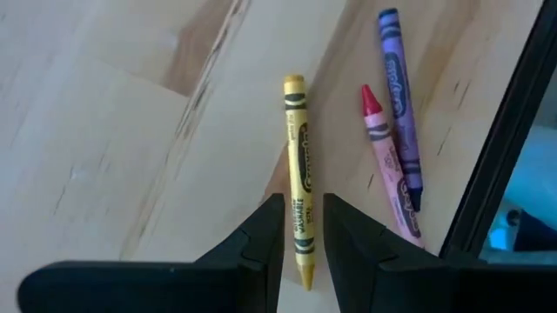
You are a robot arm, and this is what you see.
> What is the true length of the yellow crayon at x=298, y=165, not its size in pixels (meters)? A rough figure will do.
About 0.09 meters
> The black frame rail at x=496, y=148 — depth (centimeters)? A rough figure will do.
About 14 centimeters
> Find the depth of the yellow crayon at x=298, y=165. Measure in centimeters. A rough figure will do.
About 11 centimeters
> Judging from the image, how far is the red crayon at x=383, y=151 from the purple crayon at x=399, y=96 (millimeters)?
About 25 millimeters
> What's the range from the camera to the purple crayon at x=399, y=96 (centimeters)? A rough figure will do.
About 12 centimeters
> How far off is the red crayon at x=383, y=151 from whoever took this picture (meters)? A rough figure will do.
About 0.13 meters
